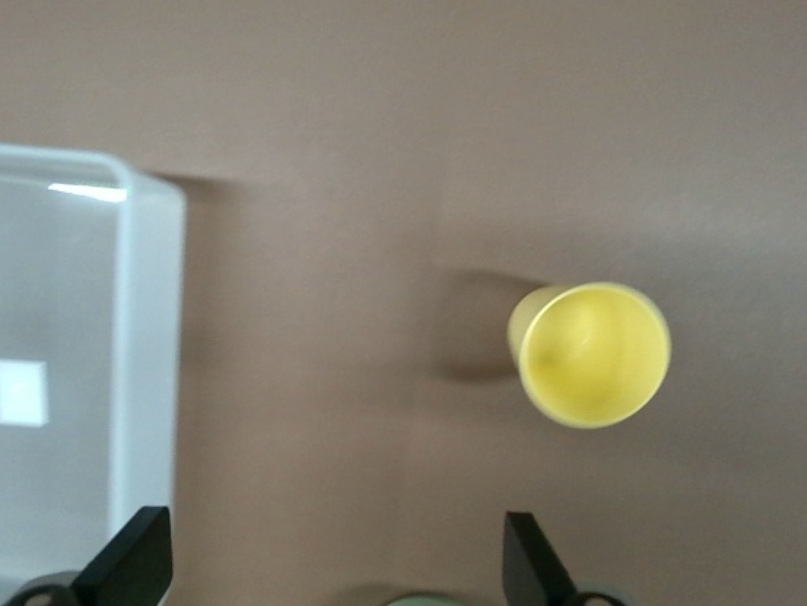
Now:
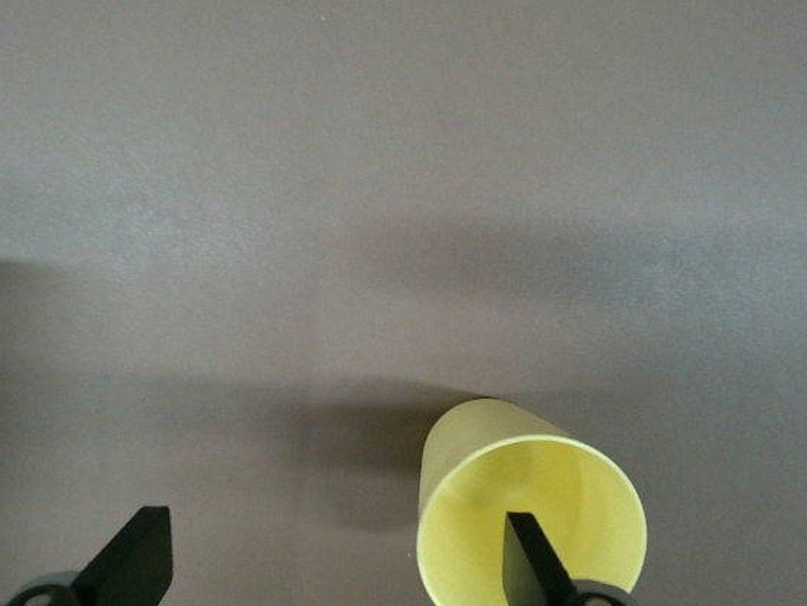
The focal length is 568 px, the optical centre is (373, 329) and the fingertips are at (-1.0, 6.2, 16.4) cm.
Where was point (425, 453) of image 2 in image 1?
[509, 333]
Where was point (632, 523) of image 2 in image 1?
[657, 345]
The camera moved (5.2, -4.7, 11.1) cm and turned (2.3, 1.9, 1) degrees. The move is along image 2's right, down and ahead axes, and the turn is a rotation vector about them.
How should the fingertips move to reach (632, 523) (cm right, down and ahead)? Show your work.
Same point in image 1: (657, 345)
Lens distortion: small
Corrected for the turn = (657, 345) rotated by (-2.3, -1.9, -1) degrees = (635, 363)
Parallax in y = 363 - 523 = -160 px
Pixels from centre = 363 - 329 = 34 px
Depth = (focal length * move down - pixels from centre * move ahead) / parallax = (568 * (-4.7) - 34 * 11.1) / (-160) = (-2669.6 - 377.4) / (-160) = -3047 / (-160) = 19.0 cm
Right of the camera = (x - centre x) * depth / focal length = (632 - 373) * 19.0 / 568 = 8.7 cm
Down from the camera = (y - centre y) * depth / focal length = (523 - 329) * 19.0 / 568 = 6.5 cm
Offset = (right, down, depth) - fingertips = (8.7, 6.5, 19.0) - (-1.0, 6.2, 16.4) = (9.7, 0.3, 2.6) cm
Would the fingertips close on that exact spot? no
